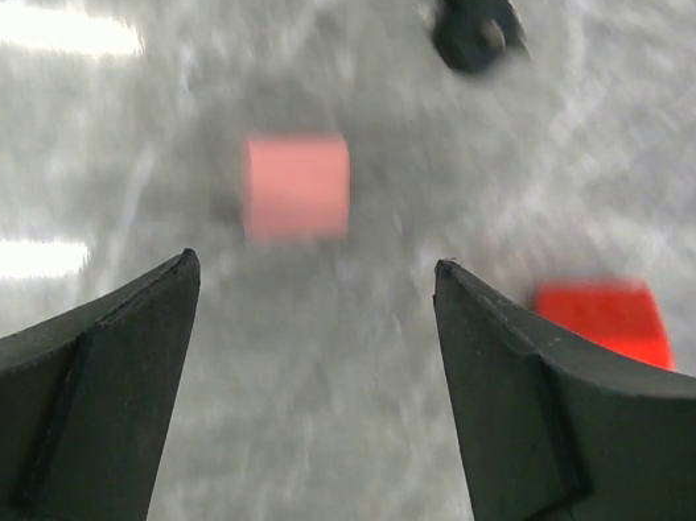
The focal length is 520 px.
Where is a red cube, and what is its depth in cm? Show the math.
Position in the image: (602, 317)
Endpoints: (547, 282), (666, 333)
Apparent span = sqrt((666 - 547)^2 + (333 - 282)^2) = 129 px
Physical span: about 6.9 cm
Depth = focal length * physical span / apparent span = 520 * 6.9 / 129 = 27.8 cm
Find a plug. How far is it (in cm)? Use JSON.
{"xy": [470, 30], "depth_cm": 22.9}
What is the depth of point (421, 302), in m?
0.279
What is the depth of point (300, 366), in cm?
26.5
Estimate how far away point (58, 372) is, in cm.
7.5
